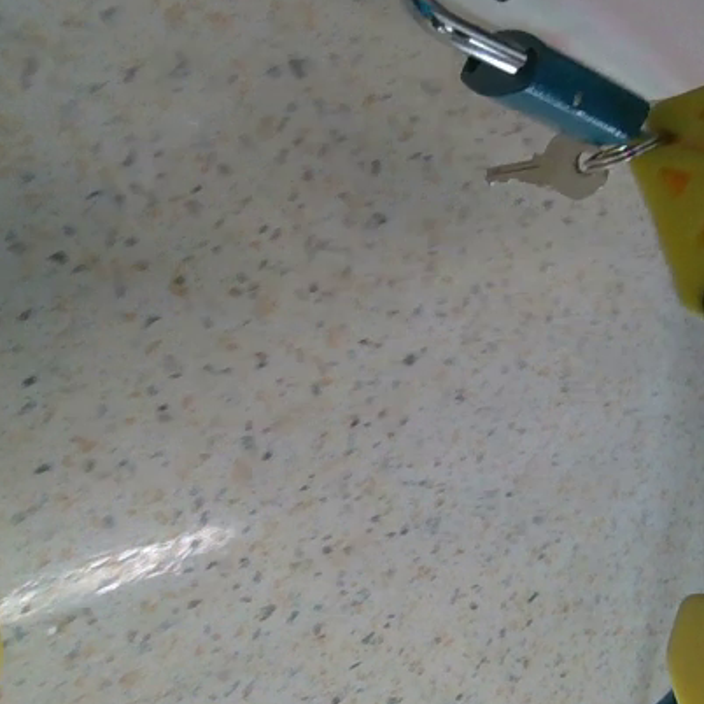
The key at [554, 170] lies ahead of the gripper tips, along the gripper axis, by 72 millimetres.
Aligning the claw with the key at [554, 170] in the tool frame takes 44 millimetres to the right and 48 millimetres up.
